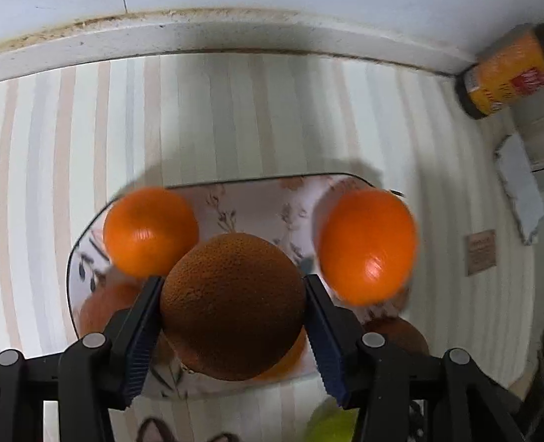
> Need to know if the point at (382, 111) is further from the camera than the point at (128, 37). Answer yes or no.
yes
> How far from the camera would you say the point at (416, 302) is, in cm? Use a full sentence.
The image puts the point at (416, 302) at a depth of 28.4 cm.
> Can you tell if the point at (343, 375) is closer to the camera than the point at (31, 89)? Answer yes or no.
yes
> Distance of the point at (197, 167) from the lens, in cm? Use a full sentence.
In camera coordinates, the point at (197, 167) has a depth of 23.5 cm.
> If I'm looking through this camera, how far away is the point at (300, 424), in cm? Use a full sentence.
The camera's distance to the point at (300, 424) comes out to 24.5 cm.
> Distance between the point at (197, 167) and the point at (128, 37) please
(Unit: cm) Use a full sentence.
The distance from the point at (197, 167) to the point at (128, 37) is 12.7 cm.
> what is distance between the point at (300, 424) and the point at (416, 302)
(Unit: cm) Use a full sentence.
A straight line from the point at (300, 424) to the point at (416, 302) would be 16.5 cm long.
